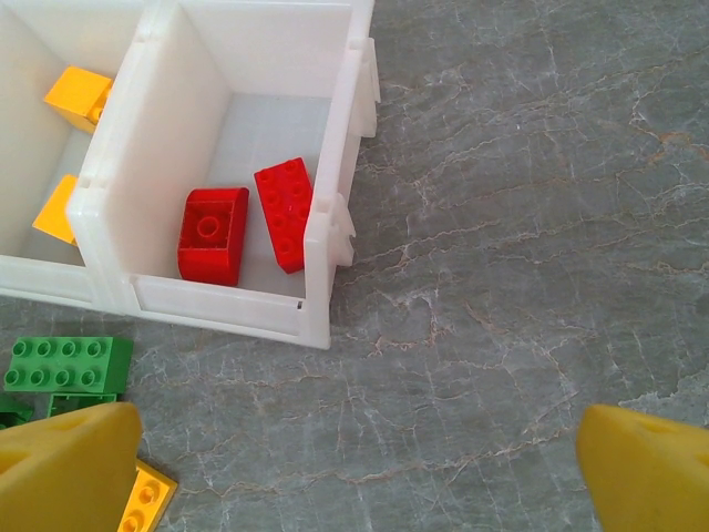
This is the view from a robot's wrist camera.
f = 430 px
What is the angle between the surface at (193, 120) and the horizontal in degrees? around 89°
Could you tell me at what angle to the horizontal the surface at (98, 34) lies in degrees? around 87°
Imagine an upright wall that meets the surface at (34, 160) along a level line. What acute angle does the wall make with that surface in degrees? around 1°
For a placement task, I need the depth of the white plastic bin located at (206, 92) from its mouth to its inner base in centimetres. around 7.5 cm
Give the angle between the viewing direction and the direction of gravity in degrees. around 19°
